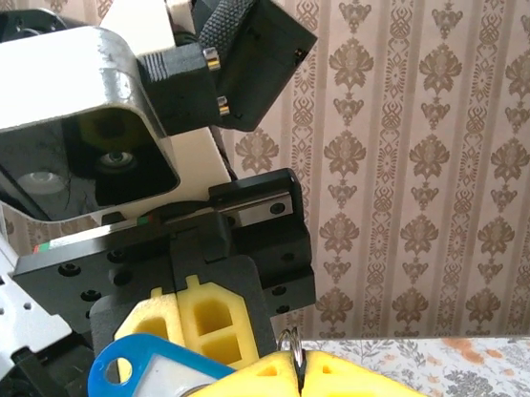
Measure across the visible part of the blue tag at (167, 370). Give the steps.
True size ≈ 4.0 cm
Edges: (89, 372), (232, 369)
Apparent size = √((232 − 89)² + (372 − 369)²) = 143 px
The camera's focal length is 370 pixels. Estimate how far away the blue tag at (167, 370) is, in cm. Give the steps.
Distance from the camera = focal length × true size / apparent size = 370 × 4.0 / 143 = 10.3 cm
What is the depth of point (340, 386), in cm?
7.2
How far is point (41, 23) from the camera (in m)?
0.087
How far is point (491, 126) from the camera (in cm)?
61.0
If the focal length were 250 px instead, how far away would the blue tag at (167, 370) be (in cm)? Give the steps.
Distance from the camera = focal length × true size / apparent size = 250 × 4.0 / 143 = 7.0 cm
